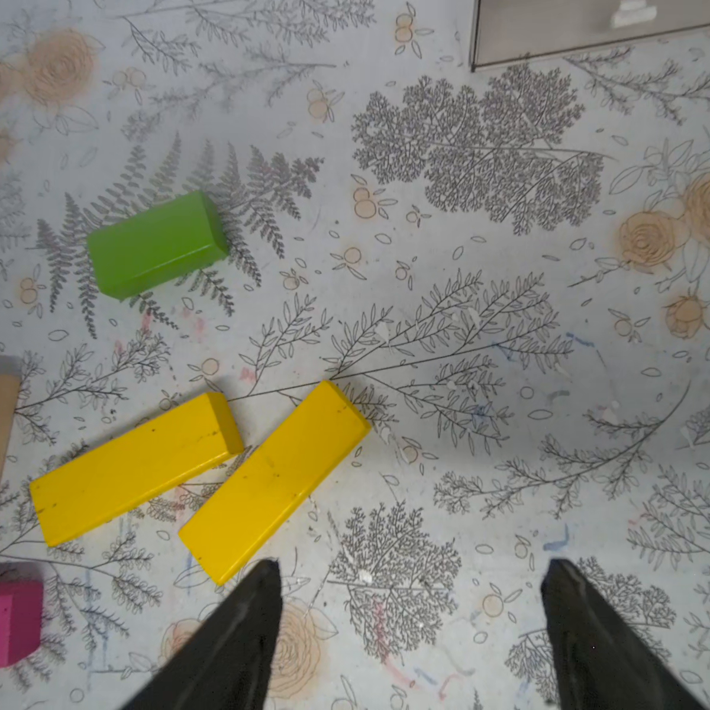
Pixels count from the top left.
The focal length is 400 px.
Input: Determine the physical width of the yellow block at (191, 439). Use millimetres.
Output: 31 mm
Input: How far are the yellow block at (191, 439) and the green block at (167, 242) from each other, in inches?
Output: 3.6 in
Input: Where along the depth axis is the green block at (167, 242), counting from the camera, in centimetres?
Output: 19.6 cm
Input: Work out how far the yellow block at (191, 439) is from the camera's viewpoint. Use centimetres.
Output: 18.5 cm
